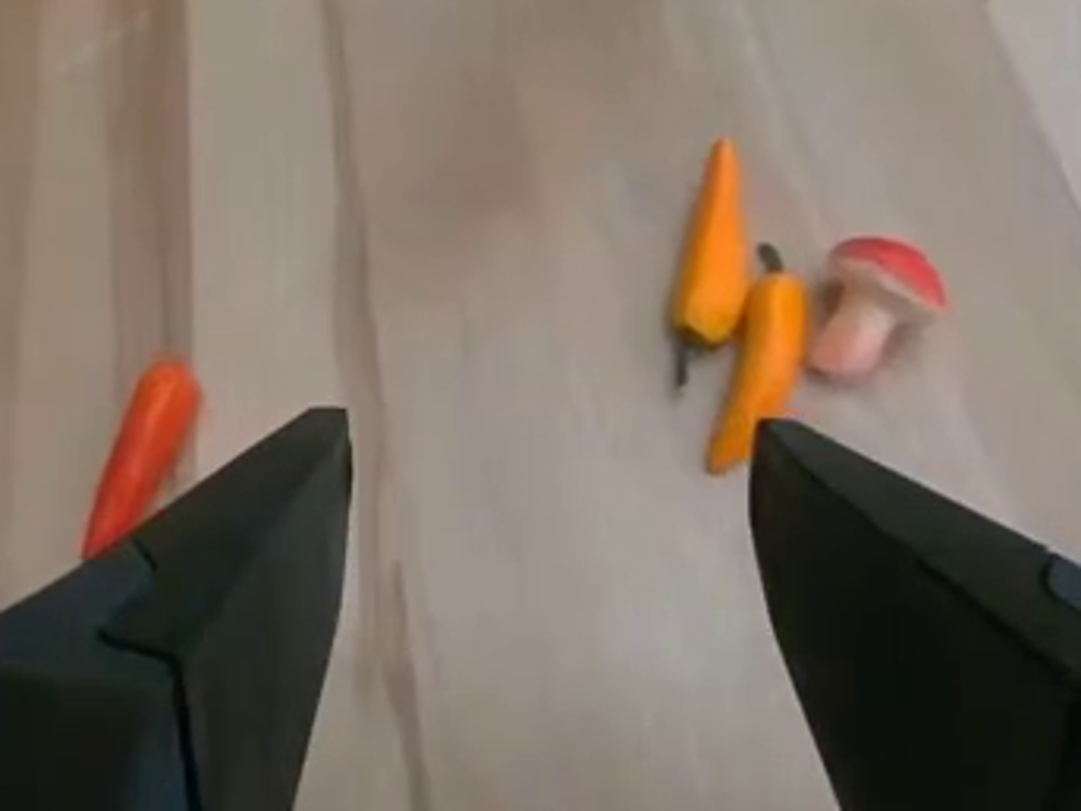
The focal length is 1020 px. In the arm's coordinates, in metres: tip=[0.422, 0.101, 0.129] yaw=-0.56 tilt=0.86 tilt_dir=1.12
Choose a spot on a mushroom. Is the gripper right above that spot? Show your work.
Mushroom: at (875, 303)
Spot straight below the gripper: (591, 642)
Offset right in the picture ~ 0.072 m
Offset up in the picture ~ 0.072 m
Picture right, in the arm's axes = (cos(yaw), sin(yaw)) = (cos(-0.56), sin(-0.56)) = (0.847, -0.531)
Picture up, in the arm's axes = (-sin(yaw), cos(yaw)) = (0.531, 0.847)
Move = offset right * picture right + offset up * picture up = 0.072 * (0.847, -0.531) + 0.072 * (0.531, 0.847) = (0.099, 0.023) m
Goal = tip + move = (0.422, 0.101) + (0.099, 0.023) = (0.521, 0.124) m
Distance to move = sqrt(0.099**2 + 0.023**2) = 0.102 m
Lined up (within 0.02 m)? 0.102 >= 0.02, so no
